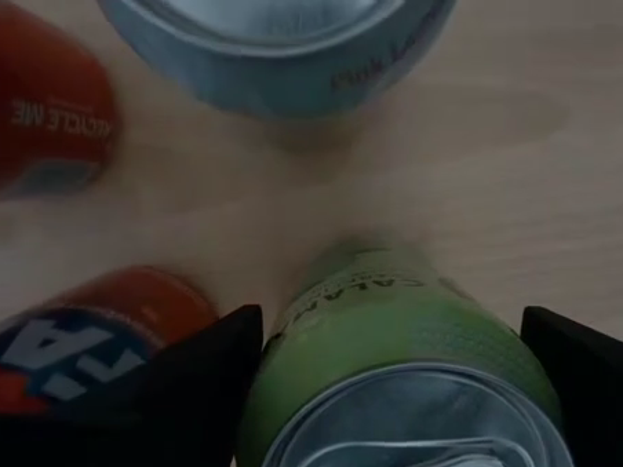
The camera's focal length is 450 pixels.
Vertical direction in the photo, the orange can at 13,98 to the pale green can at 381,316: down.
Pushing the slim blue can at 288,59 to the orange can at 13,98 moves it, in depth from the camera, farther
To line up with the slim blue can at 288,59, the gripper should sidestep left.
Horizontal move in the image needed to bring the pale green can at 381,316 to the orange can at 13,98: left.
from the camera's view, the green canned beverage at 404,405 is, relative to the orange can at 13,98, on the right.
the orange can at 13,98 is the destination; in depth from the camera, the pale green can at 381,316 goes farther
the depth move for the green canned beverage at 404,405 to reach the orange can at 13,98, relative to the camera, is farther
